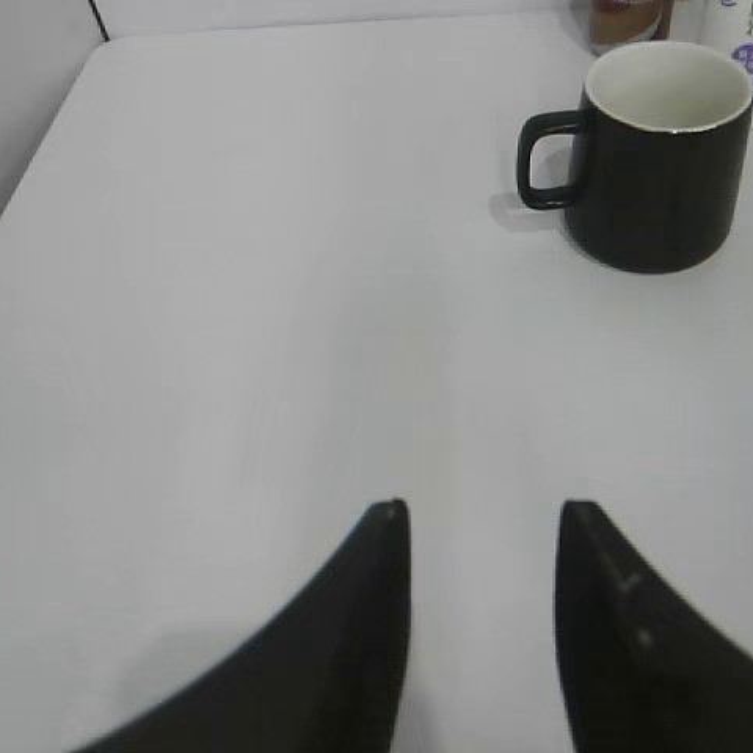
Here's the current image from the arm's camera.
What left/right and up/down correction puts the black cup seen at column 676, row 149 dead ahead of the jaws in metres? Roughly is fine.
Right by 0.09 m, up by 0.03 m
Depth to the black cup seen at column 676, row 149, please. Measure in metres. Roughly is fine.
0.35 m
